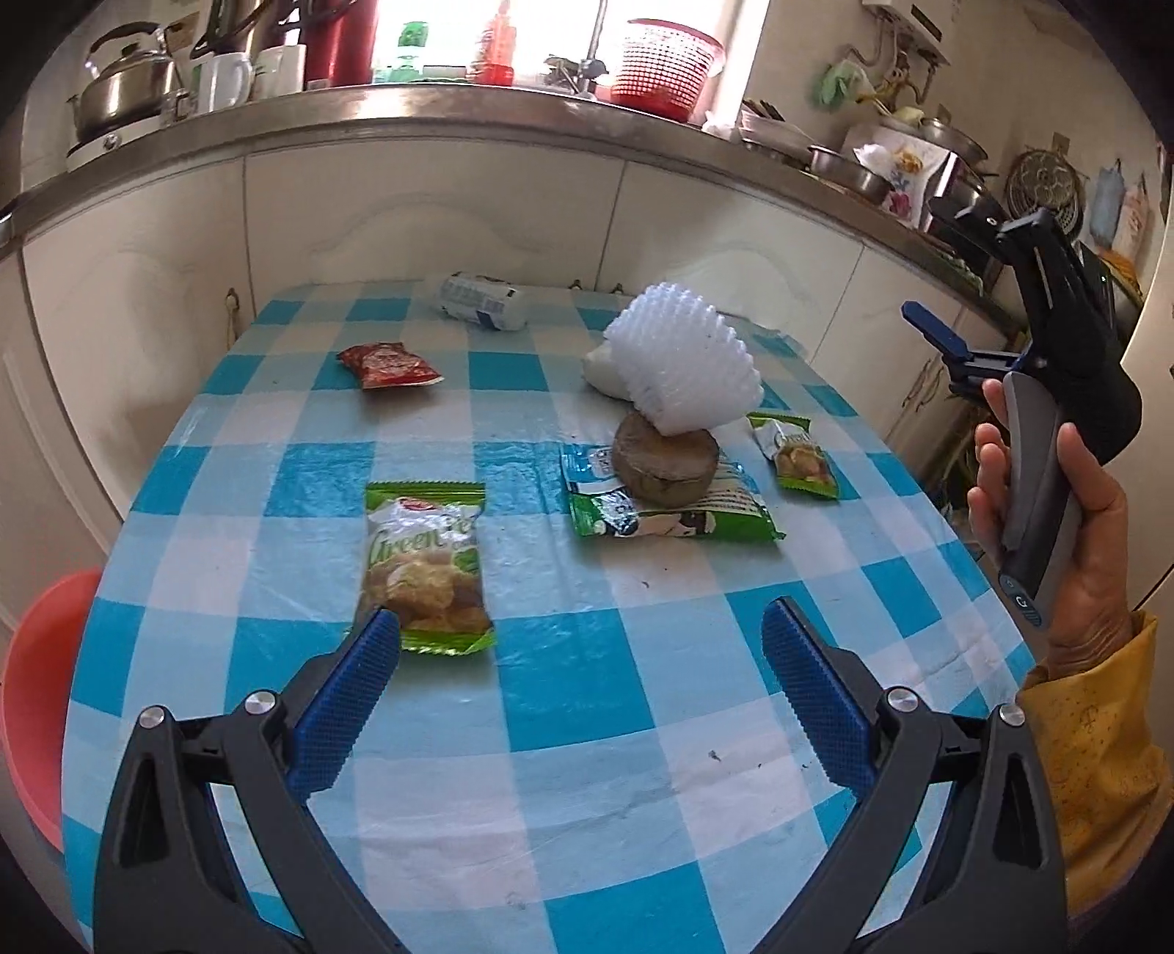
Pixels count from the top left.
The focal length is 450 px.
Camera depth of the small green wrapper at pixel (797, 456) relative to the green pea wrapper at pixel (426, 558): farther.
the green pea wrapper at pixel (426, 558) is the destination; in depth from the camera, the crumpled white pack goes closer
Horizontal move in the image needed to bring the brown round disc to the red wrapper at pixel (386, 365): left.
